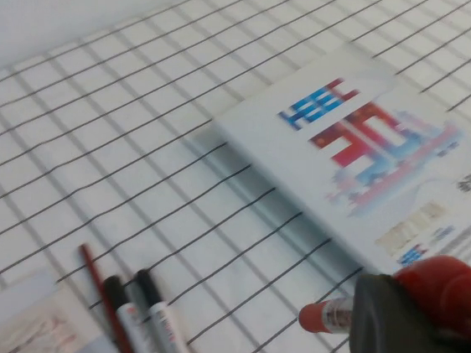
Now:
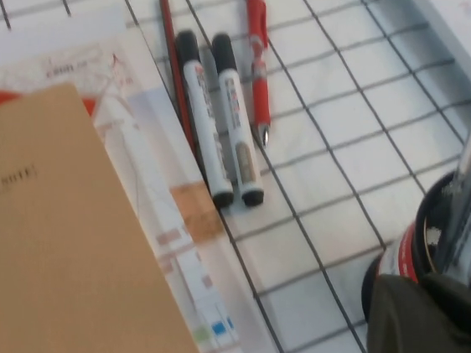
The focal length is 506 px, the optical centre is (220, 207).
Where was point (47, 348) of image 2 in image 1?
out of view
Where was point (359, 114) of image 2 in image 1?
[274, 307]
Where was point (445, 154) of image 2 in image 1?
hidden
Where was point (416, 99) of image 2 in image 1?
[315, 279]
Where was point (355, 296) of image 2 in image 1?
out of view
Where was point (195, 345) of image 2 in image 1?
out of view
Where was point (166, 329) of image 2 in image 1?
out of view
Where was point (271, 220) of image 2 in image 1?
out of view
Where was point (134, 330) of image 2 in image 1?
out of view
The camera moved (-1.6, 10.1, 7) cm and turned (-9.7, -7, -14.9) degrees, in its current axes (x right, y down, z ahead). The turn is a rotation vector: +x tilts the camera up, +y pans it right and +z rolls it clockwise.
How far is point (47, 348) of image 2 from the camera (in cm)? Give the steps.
In image 1: out of view, so can't triangulate
Depth by eye ≈ 27.1 cm
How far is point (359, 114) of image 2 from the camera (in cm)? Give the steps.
In image 1: (274, 307)
Lens distortion: small
With the camera's turn undone = (274, 307) rotated by (9.7, 7, 14.9) degrees = (319, 240)
Shift in y = 240 - 114 = 126 px
Pixels from centre = 240 - 207 = 33 px
Depth = (focal length × move down - pixels from centre × move ahead) / shift = (506 × 10.1 - 33 × 7) / 126 = (5110.6 - 231) / 126 = 4879.6 / 126 = 38.7 cm
